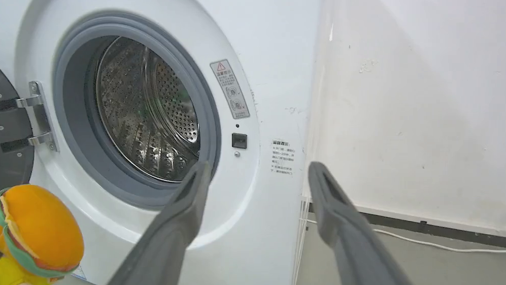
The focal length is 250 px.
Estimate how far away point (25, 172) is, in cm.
47.1
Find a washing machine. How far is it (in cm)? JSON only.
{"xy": [139, 78], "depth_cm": 61.9}
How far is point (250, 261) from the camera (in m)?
0.423
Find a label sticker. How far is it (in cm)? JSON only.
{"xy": [220, 66], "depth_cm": 33.0}
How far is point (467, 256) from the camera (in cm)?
75.6
